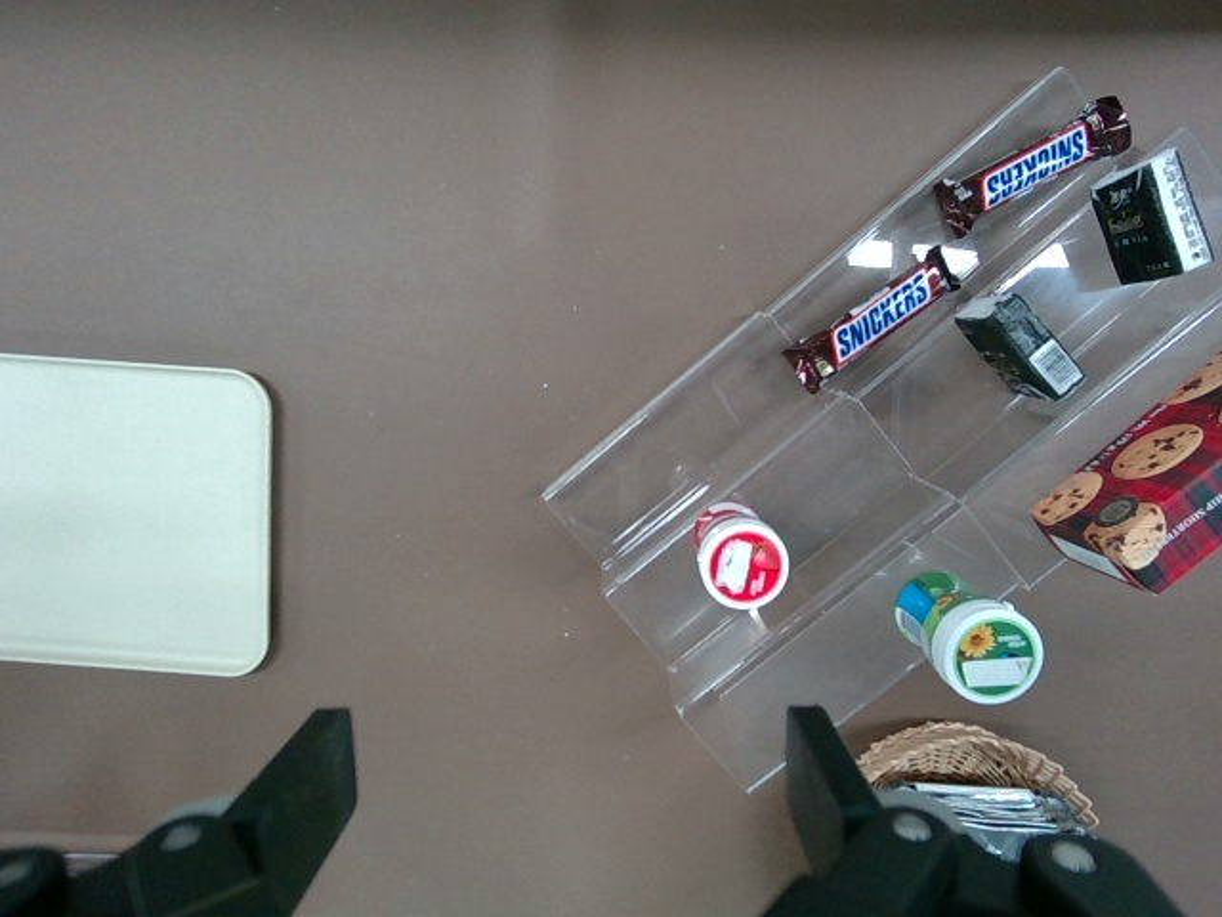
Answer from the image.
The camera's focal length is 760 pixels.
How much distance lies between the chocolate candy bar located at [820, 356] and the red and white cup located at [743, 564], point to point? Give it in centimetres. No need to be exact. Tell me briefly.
Somewhere around 18cm.

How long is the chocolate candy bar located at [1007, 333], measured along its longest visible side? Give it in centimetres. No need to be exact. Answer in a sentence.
I make the chocolate candy bar located at [1007, 333] about 8cm.

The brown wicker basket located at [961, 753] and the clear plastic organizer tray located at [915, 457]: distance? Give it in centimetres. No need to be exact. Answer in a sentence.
That's roughly 23cm.

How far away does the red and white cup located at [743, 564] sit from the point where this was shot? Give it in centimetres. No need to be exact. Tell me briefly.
41cm or so.

